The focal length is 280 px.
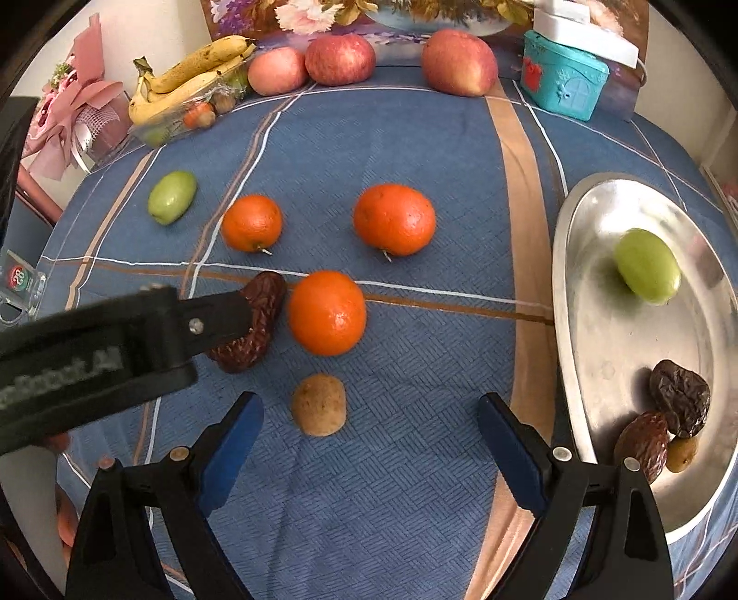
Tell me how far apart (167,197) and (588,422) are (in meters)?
0.312

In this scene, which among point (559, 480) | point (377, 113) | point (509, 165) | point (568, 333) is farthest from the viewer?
point (377, 113)

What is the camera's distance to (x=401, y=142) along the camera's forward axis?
176 millimetres

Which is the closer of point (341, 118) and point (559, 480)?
point (559, 480)

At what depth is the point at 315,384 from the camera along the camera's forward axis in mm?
113

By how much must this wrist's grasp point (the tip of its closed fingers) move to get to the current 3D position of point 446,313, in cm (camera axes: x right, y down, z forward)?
(3.7, -3.8, 0.4)

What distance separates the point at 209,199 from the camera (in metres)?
0.190

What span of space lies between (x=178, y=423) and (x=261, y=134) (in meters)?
0.245

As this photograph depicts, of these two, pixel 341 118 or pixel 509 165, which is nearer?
pixel 509 165

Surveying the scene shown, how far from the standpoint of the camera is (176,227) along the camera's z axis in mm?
185

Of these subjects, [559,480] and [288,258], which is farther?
[288,258]

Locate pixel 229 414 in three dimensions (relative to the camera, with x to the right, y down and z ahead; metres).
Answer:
(-0.049, 0.035, 0.088)

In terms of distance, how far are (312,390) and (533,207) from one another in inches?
6.41

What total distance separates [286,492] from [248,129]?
0.989 ft

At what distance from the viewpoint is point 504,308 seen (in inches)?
5.11

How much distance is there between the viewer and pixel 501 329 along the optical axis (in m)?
0.126

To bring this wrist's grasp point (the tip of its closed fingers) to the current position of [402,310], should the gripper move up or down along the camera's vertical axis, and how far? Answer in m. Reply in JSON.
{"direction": "up", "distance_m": 0.039}

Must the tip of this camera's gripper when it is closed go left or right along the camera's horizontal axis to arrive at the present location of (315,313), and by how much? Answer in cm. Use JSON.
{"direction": "left", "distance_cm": 2.2}

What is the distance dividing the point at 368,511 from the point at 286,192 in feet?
0.639

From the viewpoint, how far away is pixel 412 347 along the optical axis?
0.426 feet

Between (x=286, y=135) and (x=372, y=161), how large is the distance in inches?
3.72

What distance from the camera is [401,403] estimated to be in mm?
121

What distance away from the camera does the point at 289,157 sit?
0.190 m

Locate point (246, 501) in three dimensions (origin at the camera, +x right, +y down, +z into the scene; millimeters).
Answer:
(-62, 93, 111)

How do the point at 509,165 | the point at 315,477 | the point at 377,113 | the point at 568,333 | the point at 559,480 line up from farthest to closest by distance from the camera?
the point at 377,113 > the point at 509,165 > the point at 315,477 > the point at 568,333 > the point at 559,480

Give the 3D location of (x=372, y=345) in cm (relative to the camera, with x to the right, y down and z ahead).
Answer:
(0.2, 1.4, 13.2)

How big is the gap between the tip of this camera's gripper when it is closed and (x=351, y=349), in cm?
2.3
